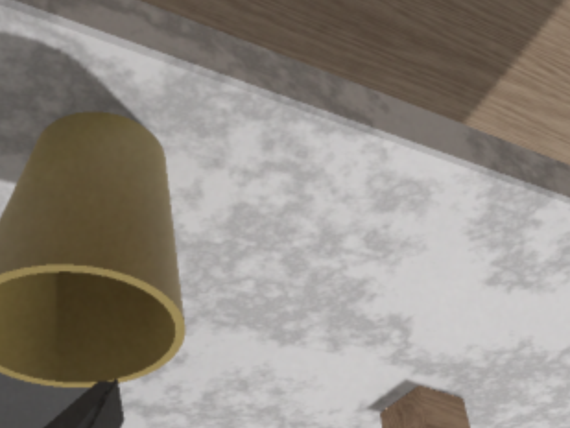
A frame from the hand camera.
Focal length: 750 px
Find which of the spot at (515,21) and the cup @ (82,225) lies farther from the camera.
The spot at (515,21)
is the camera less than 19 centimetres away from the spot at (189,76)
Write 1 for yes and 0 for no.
0
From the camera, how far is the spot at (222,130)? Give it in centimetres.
28.4 centimetres
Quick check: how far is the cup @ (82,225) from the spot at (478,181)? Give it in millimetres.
165 millimetres
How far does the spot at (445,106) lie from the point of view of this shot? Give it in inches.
46.0 inches
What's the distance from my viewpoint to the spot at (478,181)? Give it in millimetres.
312 millimetres
